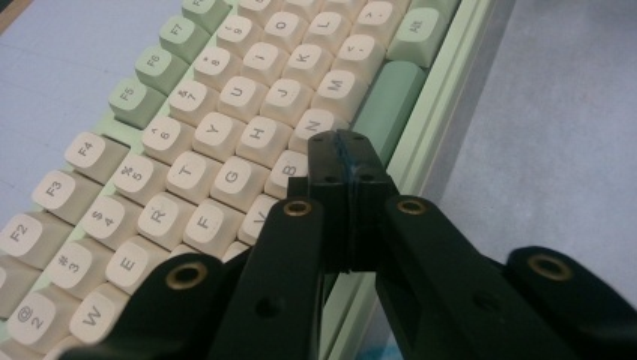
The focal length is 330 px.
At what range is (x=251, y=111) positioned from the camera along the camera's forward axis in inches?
5.10

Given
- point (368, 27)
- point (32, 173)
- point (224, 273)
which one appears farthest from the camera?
point (32, 173)

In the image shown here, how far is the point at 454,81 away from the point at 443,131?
0.062ft

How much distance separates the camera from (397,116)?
0.11 m

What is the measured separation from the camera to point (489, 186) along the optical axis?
0.12 meters

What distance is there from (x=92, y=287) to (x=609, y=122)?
0.645ft

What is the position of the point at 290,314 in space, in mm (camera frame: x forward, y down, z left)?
(50, 20, 4)

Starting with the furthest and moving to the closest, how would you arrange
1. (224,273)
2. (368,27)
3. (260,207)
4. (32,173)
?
(32,173)
(368,27)
(260,207)
(224,273)

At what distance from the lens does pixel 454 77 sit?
12.3 cm

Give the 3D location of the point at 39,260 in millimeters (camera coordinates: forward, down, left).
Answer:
(120, 29, 105)

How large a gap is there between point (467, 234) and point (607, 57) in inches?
3.75

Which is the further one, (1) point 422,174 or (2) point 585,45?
(2) point 585,45

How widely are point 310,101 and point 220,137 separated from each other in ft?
0.12

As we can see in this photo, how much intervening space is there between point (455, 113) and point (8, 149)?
267 millimetres

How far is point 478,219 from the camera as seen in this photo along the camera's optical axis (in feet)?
0.39

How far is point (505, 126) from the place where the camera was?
0.424 ft

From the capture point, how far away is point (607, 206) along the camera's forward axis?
0.11 meters

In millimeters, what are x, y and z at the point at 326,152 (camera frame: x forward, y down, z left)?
(94, -9, -2)

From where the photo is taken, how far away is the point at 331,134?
11.1 centimetres

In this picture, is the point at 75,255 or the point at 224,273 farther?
the point at 75,255

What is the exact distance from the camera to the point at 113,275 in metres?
0.11

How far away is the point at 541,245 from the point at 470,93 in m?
0.07

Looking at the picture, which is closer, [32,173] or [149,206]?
[149,206]
